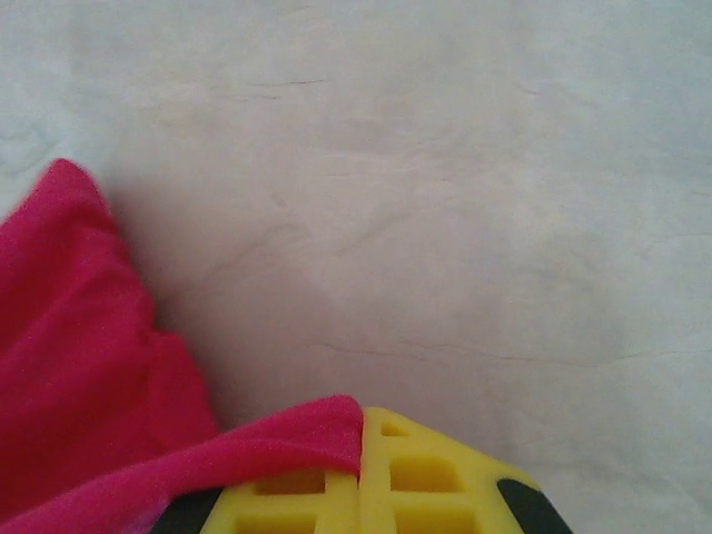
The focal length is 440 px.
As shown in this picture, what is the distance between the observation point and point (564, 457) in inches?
6.57

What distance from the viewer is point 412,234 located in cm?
19.1

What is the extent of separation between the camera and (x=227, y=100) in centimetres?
23.3

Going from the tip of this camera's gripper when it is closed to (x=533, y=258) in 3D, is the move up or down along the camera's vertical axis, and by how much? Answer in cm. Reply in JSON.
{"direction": "up", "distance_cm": 3.9}

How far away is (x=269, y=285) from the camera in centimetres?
22.4

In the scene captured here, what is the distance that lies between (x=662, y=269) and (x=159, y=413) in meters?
0.214

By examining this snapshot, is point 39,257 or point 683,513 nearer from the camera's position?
point 683,513

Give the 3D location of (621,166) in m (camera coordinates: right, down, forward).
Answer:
(0.098, -0.037, 0.157)

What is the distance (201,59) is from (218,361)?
167 mm

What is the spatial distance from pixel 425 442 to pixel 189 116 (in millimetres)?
231

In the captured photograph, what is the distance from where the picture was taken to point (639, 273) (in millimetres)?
156

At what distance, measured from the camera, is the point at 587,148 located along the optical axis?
0.531 feet

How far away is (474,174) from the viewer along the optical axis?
179 millimetres

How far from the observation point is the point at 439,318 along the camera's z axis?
0.187 m

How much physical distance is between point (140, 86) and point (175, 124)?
0.039m

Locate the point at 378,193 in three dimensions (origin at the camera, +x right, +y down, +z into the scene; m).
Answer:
(0.013, -0.034, 0.198)

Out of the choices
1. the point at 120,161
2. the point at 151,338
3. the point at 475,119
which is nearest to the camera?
the point at 475,119

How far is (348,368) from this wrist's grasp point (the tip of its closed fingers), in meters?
0.113

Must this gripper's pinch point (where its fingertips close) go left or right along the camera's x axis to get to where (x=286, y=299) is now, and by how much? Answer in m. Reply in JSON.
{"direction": "left", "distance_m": 0.034}

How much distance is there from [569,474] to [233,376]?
164 millimetres

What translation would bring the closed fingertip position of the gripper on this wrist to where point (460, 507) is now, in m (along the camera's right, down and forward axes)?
(0.013, -0.003, -0.035)

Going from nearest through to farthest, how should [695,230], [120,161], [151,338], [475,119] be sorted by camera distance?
[695,230], [475,119], [151,338], [120,161]

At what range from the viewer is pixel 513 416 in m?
0.175

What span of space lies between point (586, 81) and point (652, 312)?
8.8 centimetres

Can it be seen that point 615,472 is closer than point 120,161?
Yes

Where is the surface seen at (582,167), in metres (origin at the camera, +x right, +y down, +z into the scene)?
(0.087, -0.038, 0.163)

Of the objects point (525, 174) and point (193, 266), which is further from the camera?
point (193, 266)
